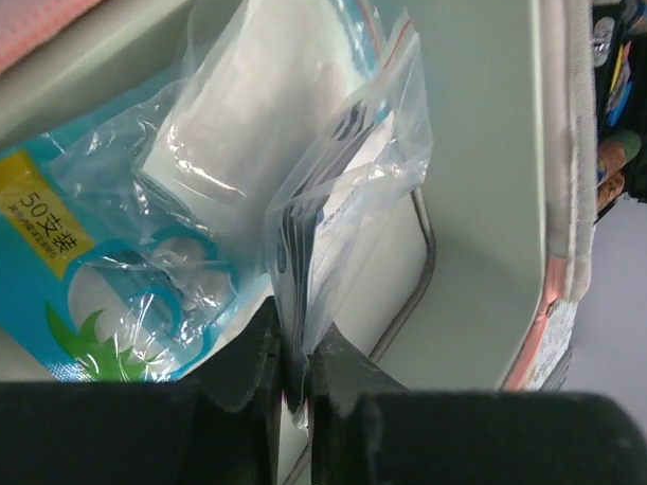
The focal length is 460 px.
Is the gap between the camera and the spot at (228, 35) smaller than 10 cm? no
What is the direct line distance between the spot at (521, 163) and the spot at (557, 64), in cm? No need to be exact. 5
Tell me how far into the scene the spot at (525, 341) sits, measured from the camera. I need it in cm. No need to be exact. 26
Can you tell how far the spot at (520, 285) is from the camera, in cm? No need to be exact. 26
